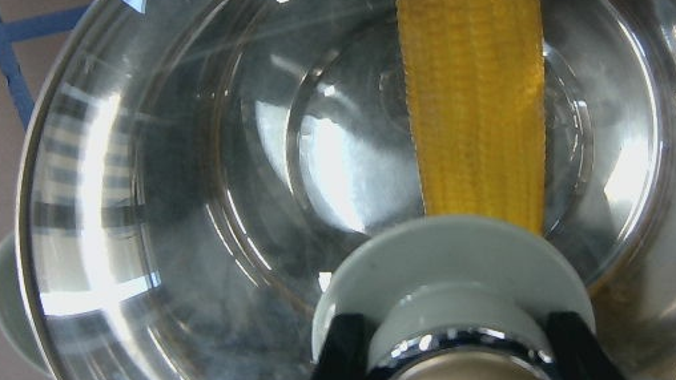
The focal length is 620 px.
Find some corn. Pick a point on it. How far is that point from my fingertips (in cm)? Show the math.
Where the fingertips would meet: at (455, 345), depth ≈ 16.0 cm
Corn: at (469, 15), depth ≈ 20.0 cm
Ahead = object depth - fingertip depth = 20.0 - 16.0 = 4.0 cm
Right of the fingertips ≈ 0.7 cm
Down from the fingertips ≈ -9.2 cm
Total distance = sqrt(ahead^2 + right^2 + down^2) = sqrt(4.0^2 + 0.7^2 + (-9.2)^2) = 10.1 cm
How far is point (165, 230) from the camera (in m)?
0.210
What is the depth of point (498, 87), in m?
0.208
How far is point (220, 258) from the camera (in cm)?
23.6
